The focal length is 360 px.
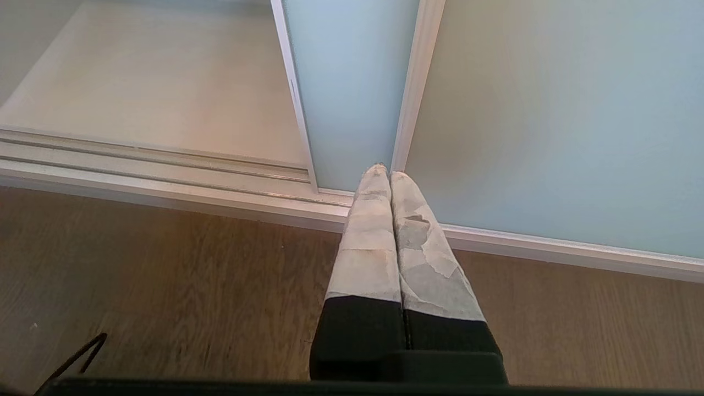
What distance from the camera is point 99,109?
0.809m

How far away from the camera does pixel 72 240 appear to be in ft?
2.458

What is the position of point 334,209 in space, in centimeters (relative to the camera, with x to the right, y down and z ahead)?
(-3.9, 2.3, 71.1)

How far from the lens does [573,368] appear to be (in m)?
0.661

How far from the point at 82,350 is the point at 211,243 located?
0.296 m

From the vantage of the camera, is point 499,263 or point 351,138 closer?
point 351,138

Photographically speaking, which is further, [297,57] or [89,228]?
[89,228]

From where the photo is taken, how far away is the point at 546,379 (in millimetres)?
626

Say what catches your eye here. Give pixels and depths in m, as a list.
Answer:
- sliding door [550, 126]: 0.400 m

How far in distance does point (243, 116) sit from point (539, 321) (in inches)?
30.06

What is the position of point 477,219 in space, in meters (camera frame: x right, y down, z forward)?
(0.224, 0.038, 0.640)

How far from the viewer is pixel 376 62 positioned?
0.393 metres

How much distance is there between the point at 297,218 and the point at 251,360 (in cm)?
28.5

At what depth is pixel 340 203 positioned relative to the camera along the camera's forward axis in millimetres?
712

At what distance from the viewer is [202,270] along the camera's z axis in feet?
2.391

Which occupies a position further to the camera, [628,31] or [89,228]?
[89,228]

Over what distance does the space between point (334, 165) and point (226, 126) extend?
0.321m

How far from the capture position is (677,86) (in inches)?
13.09
